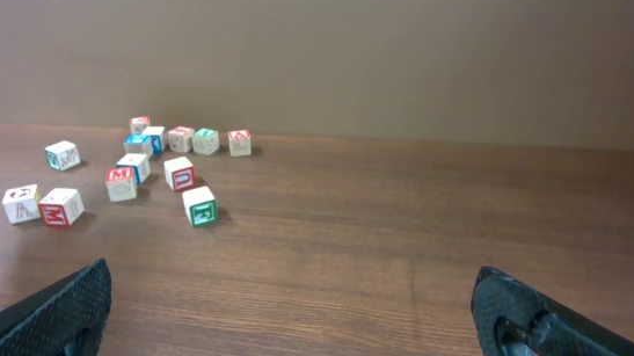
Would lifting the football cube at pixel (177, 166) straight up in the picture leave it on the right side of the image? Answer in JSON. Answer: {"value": "no"}
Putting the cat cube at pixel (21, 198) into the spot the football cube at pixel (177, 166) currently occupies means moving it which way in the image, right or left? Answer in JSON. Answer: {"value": "right"}
